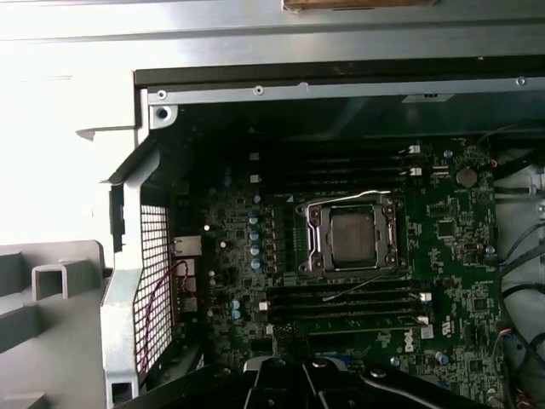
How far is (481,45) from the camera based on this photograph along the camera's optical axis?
34.8cm

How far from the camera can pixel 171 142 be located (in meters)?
0.207

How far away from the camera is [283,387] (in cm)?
9.4

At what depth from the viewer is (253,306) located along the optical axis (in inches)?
12.50

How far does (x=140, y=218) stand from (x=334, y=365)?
0.127 m

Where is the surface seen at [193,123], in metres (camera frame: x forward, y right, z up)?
(0.237, -0.054, 0.060)

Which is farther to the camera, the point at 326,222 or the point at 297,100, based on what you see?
the point at 326,222

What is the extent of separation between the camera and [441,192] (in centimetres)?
32.4

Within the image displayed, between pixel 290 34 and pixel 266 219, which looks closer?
pixel 266 219

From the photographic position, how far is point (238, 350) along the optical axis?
0.316 metres

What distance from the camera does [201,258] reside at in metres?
0.314

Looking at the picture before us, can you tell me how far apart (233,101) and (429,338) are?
28.8 cm

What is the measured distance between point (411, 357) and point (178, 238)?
9.64 inches

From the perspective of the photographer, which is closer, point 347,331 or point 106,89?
point 106,89

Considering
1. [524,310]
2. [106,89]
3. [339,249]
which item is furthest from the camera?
[524,310]

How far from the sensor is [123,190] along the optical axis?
0.615 feet

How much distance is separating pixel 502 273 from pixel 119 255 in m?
0.317

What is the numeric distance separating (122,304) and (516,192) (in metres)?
0.371

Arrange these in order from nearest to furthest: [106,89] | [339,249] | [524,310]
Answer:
1. [106,89]
2. [339,249]
3. [524,310]

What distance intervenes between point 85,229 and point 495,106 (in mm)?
371

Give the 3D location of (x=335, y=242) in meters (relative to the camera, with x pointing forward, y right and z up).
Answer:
(0.313, 0.060, -0.032)

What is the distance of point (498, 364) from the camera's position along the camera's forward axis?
1.053 feet

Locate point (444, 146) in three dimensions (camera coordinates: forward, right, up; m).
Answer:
(0.325, 0.168, 0.060)
